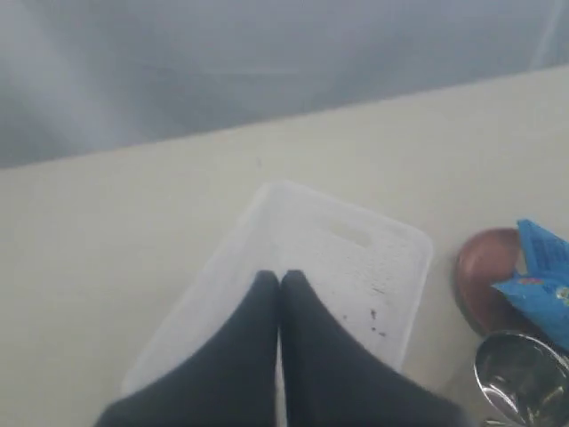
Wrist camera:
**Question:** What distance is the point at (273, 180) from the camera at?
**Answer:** 21.9 in

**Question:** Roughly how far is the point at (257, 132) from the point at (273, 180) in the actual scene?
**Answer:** 4.3 in

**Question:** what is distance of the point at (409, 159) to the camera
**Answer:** 23.4 in

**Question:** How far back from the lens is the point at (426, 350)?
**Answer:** 15.4 in

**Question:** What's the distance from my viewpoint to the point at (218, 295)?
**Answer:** 16.5 in

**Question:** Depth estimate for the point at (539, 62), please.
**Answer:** 42.1 in

